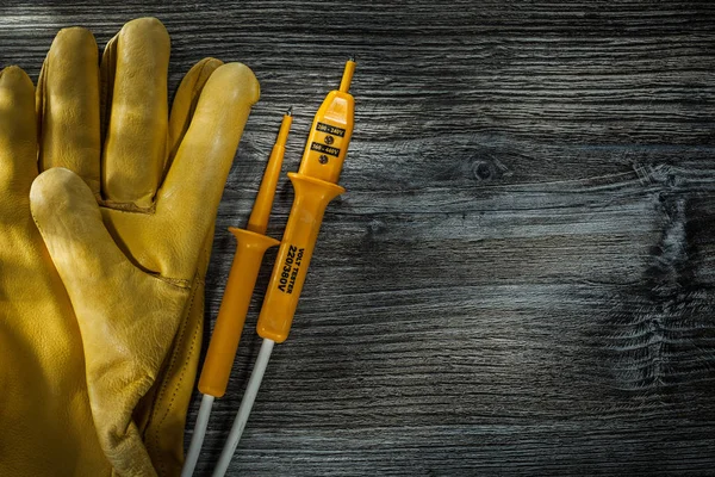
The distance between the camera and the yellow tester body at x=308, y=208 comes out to 47.9 centimeters.
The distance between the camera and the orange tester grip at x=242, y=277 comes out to 47.8 centimeters.
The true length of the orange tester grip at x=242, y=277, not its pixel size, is 14.0 centimeters.
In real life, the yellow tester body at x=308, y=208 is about 14.1 centimeters long.
